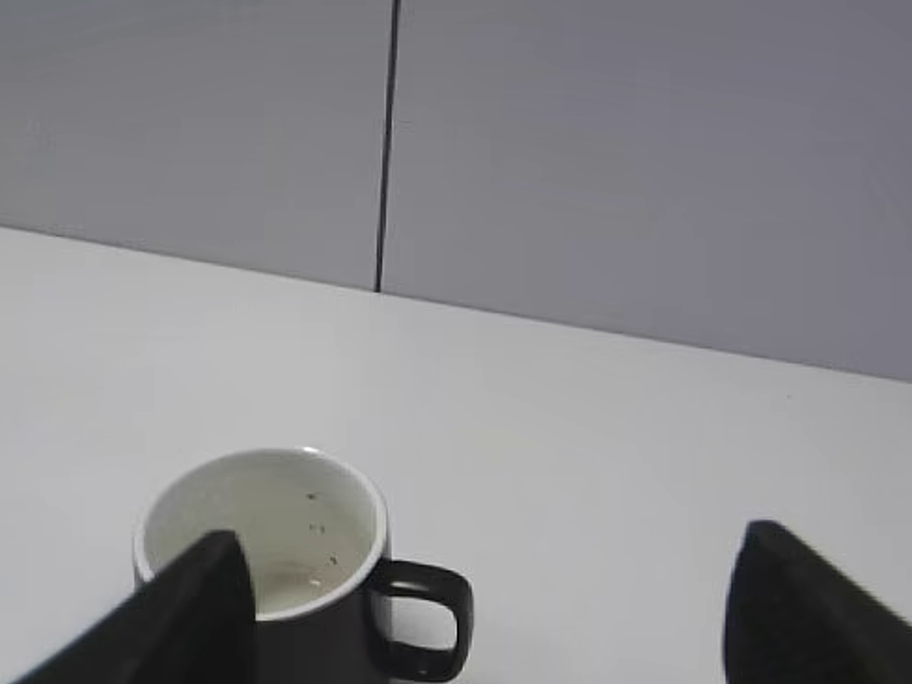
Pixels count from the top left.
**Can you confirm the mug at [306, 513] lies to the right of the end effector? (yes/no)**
no

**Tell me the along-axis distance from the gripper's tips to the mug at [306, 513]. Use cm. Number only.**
19.8

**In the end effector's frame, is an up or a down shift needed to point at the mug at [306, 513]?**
down

